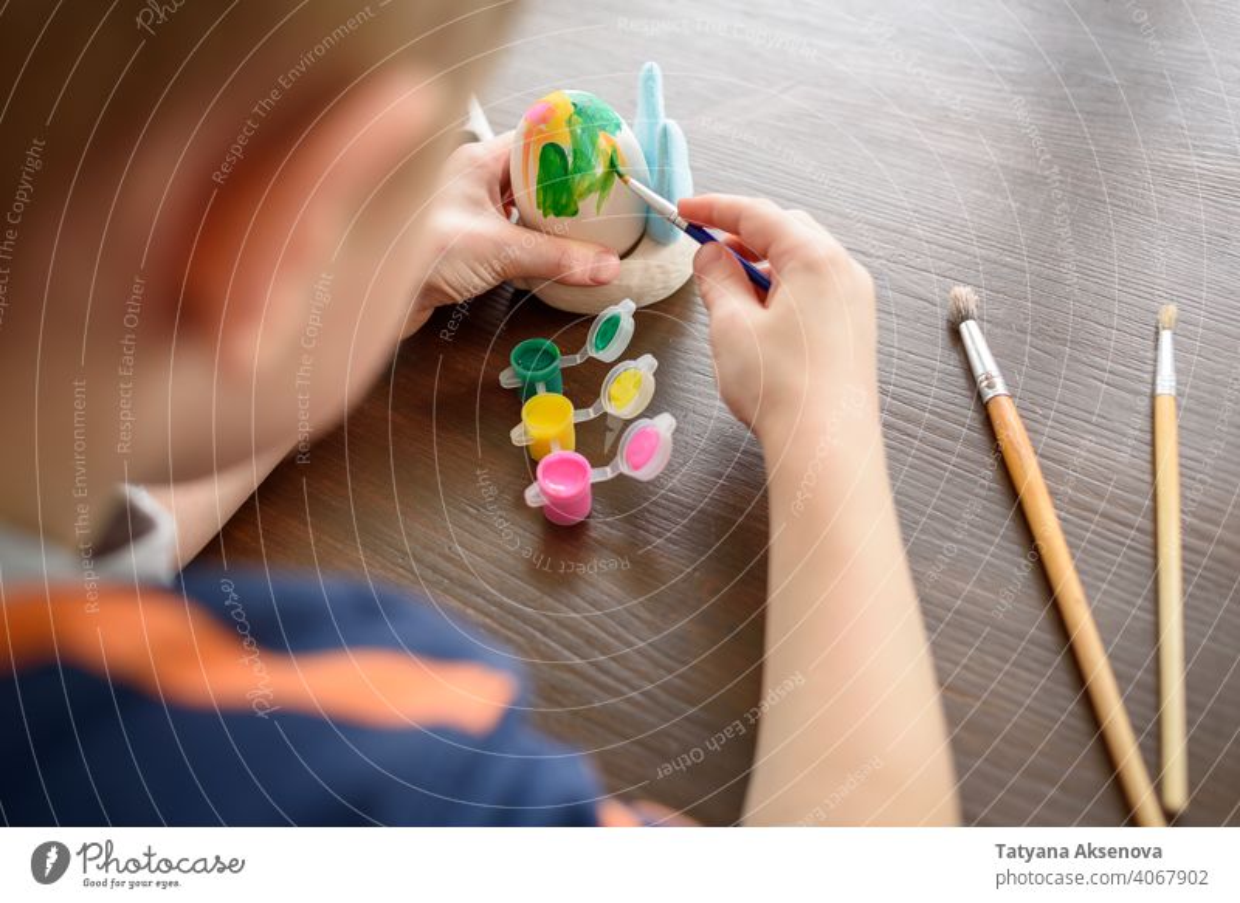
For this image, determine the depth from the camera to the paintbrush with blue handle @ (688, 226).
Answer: 54.1 cm.
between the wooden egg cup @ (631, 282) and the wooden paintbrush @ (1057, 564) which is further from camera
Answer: The wooden egg cup.
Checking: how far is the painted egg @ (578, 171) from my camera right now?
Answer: 53.9 cm.
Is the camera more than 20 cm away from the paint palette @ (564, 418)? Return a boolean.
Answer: True
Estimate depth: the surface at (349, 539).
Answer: 49.8 cm.
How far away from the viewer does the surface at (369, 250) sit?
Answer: 56.3 cm.
